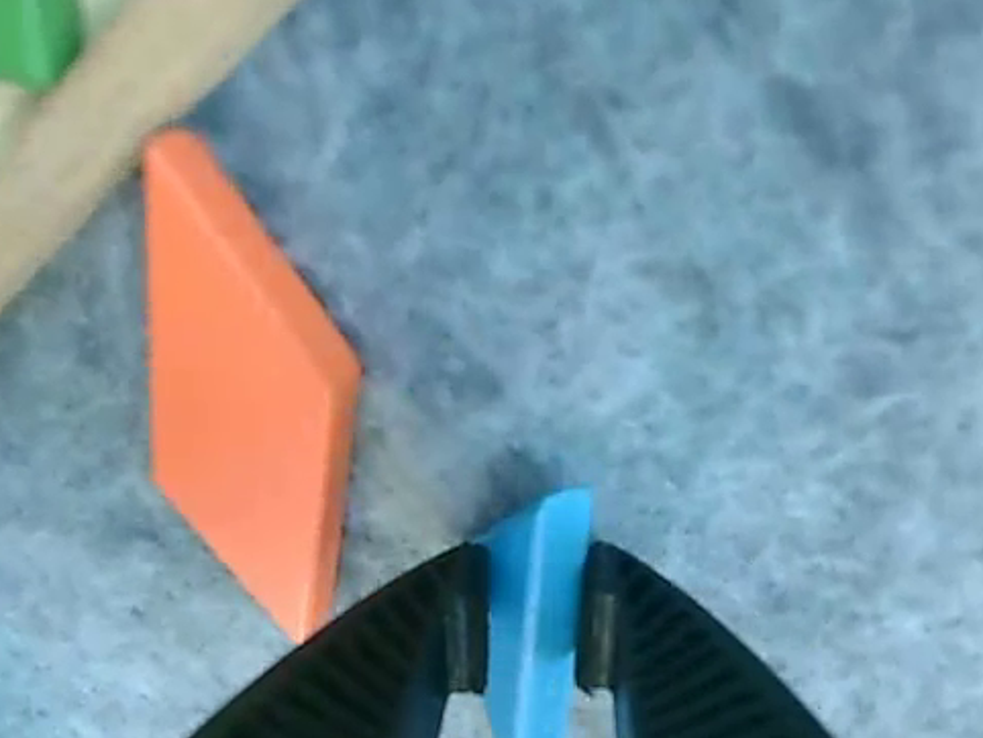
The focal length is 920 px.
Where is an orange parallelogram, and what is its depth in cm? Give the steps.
Location: (245, 384)
Endpoints: (150, 388), (360, 383)
Size in the image = √((360 - 150)² + (388 - 383)²) = 210 px
Physical size ≈ 2.6 cm
Depth = focal length · physical size / size in the image = 920 · 2.6 / 210 = 11.4 cm
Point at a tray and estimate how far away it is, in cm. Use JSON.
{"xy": [96, 104], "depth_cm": 10.2}
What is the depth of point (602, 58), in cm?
9.8
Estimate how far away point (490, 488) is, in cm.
12.7
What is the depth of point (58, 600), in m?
0.152
